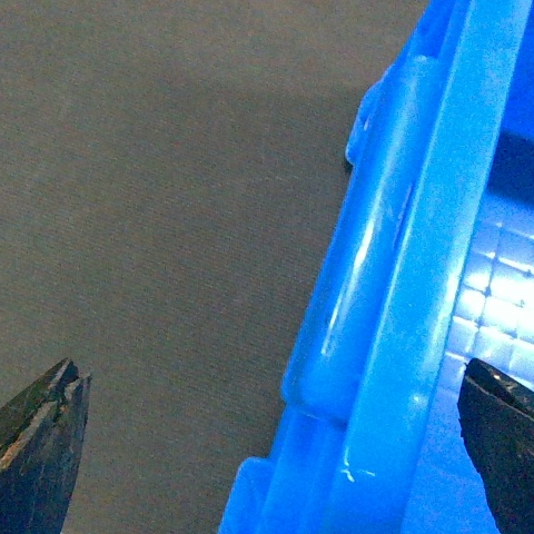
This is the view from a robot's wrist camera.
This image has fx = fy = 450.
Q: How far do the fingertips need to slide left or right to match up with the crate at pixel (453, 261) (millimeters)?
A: Right by 37 millimeters
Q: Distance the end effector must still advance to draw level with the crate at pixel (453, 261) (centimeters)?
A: 0.7 centimeters
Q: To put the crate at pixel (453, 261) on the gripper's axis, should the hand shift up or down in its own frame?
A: Up
